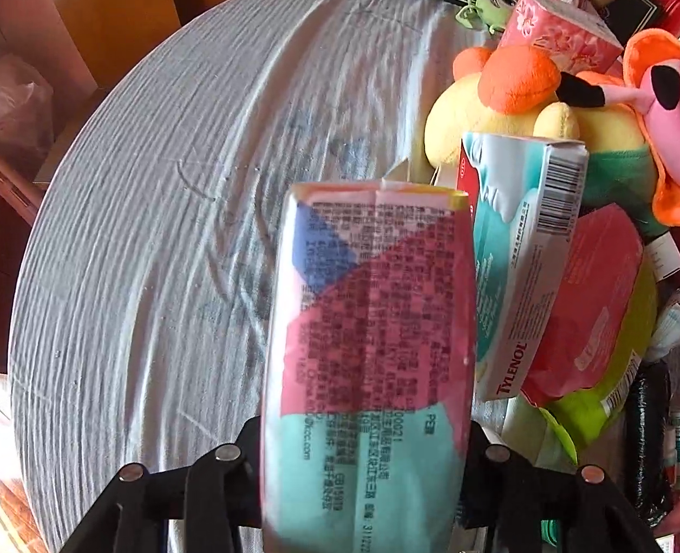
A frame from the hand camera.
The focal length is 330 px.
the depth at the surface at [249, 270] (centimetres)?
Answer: Depth: 19.2 cm.
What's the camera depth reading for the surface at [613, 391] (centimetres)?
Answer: Approximately 12.4 cm.
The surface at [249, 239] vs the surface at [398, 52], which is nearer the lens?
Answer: Going with the surface at [249, 239].
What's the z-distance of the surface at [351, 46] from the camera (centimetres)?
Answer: It's about 27.2 cm away.
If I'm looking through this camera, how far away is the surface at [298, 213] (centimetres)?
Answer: Approximately 6.6 cm.
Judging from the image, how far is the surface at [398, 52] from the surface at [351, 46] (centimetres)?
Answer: 4.6 cm
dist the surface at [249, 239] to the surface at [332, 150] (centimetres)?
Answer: Approximately 8.6 cm.
